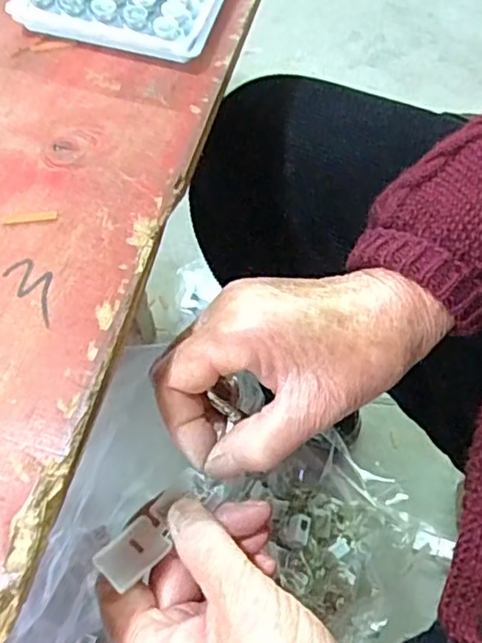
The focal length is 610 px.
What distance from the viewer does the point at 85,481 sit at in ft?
1.963

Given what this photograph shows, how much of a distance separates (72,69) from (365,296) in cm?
17.3

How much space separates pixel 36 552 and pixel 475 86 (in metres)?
1.104

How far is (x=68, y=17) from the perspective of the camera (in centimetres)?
28.7

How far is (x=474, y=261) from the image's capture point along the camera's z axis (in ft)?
0.857

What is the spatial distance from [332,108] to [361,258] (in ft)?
0.488

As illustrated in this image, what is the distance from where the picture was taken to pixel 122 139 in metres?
0.266

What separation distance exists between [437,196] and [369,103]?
129 millimetres

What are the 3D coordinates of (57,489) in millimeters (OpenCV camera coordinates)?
(-58, 53, 197)

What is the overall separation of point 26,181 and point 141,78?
0.250 ft

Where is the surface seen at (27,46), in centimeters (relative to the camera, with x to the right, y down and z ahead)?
(-10.3, -13.3, 29.1)

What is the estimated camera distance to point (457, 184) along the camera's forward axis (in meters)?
0.283

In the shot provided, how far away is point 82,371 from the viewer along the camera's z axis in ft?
0.700

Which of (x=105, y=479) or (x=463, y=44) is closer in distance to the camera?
(x=105, y=479)

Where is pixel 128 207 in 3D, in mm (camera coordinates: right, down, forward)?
(-46, -47, 249)

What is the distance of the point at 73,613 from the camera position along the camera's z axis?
0.621 m

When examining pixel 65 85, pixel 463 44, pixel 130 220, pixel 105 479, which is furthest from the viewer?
pixel 463 44

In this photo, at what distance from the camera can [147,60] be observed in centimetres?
28.6

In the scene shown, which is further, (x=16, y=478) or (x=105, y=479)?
(x=105, y=479)

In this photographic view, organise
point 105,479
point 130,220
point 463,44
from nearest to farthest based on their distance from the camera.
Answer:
point 130,220 < point 105,479 < point 463,44

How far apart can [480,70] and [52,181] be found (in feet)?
3.410

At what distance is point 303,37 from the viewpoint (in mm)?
1101

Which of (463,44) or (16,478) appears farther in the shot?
(463,44)
